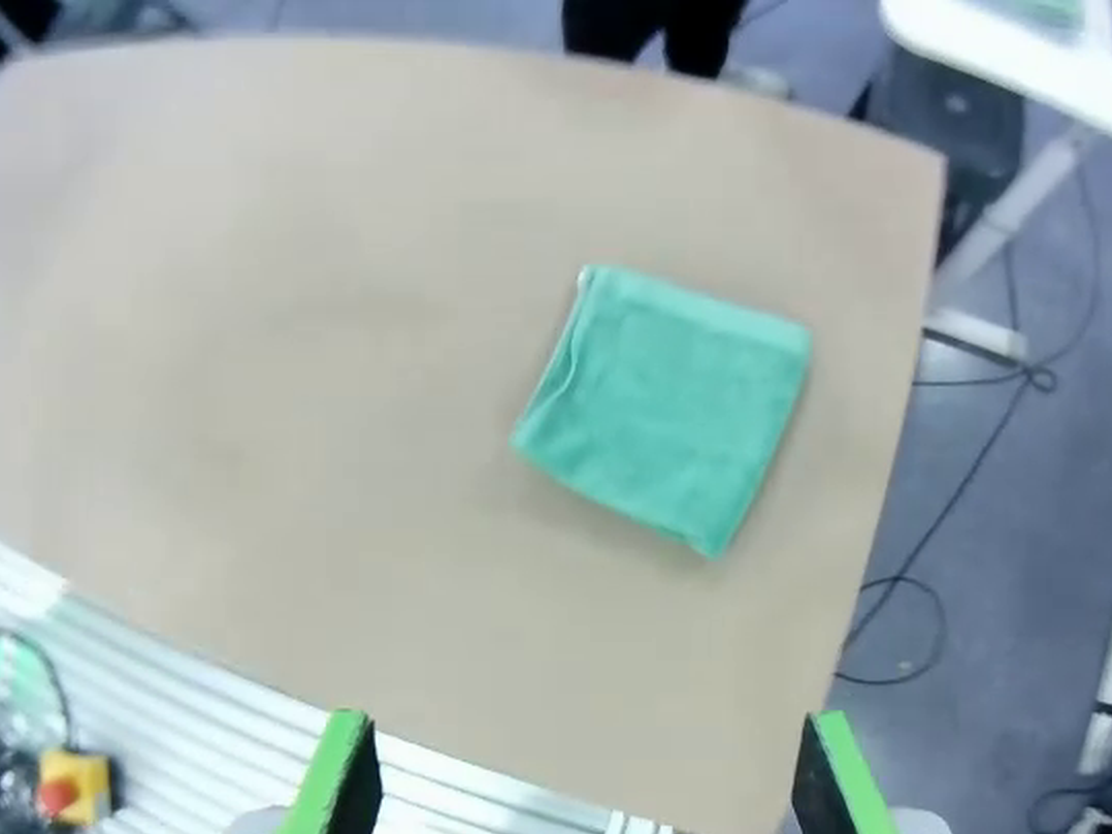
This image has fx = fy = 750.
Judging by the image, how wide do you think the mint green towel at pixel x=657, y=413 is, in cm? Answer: 17.3 cm
